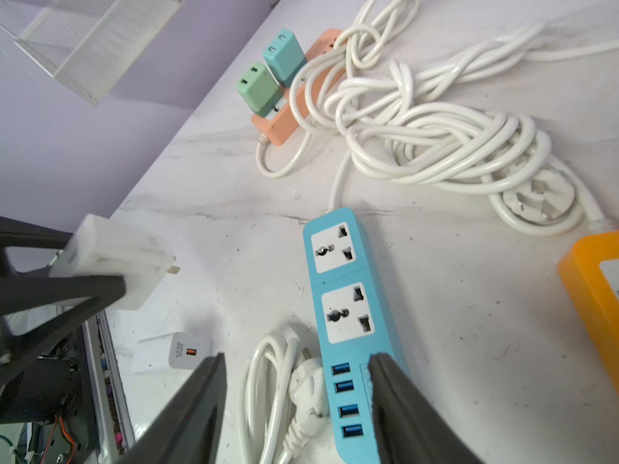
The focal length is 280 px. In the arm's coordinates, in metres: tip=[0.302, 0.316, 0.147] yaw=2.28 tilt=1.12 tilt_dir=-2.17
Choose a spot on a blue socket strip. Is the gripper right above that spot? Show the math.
Blue socket strip: pixel (342, 296)
Going straight down, the gripper lands at: (385, 390)
Error right in the picture ≈ -0.014 m
Error up in the picture ≈ 0.054 m
Picture right, in the arm's axes = (cos(yaw), sin(yaw)) = (cos(2.28), sin(2.28)) = (-0.651, 0.759)
Picture up, in the arm's axes = (-sin(yaw), cos(yaw)) = (-0.759, -0.651)
Move = error right × picture right + error up × picture up = -0.014 × (-0.651, 0.759) + 0.054 × (-0.759, -0.651) = (-0.032, -0.046) m
Target = tip + move = (0.302, 0.316) + (-0.032, -0.046) = (0.270, 0.270) m
Length of the move = √((-0.032)² + (-0.046)²) = 0.056 m
Lined up (within 0.02 m)? 0.056 ≥ 0.02, so no
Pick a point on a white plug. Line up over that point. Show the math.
White plug: pixel (115, 261)
Going straight down, the gripper lands at: (385, 390)
Error right in the picture ≈ -0.130 m
Error up in the picture ≈ 0.062 m
Picture right, in the arm's axes = (cos(yaw), sin(yaw)) = (cos(2.28), sin(2.28)) = (-0.651, 0.759)
Picture up, in the arm's axes = (-sin(yaw), cos(yaw)) = (-0.759, -0.651)
Move = error right × picture right + error up × picture up = -0.130 × (-0.651, 0.759) + 0.062 × (-0.759, -0.651) = (0.038, -0.139) m
Target = tip + move = (0.302, 0.316) + (0.038, -0.139) = (0.340, 0.177) m
Length of the move = √(0.038² + (-0.139)²) = 0.144 m
Lined up already (within 0.02 m)? 0.144 ≥ 0.02, so no
